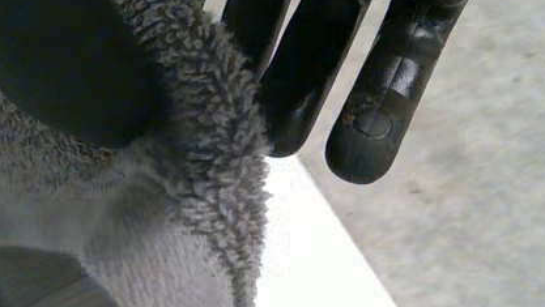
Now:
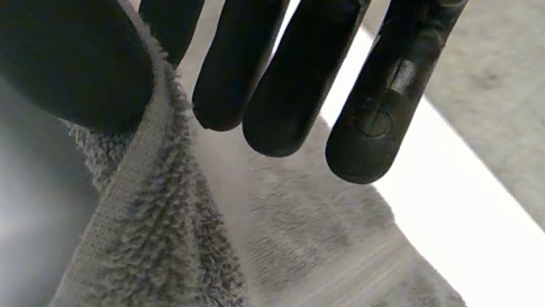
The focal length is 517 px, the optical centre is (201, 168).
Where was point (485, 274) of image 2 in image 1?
[266, 268]
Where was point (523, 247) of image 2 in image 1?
[314, 240]
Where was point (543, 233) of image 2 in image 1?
[338, 226]
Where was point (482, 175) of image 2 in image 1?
[290, 167]
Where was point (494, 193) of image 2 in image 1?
[297, 186]
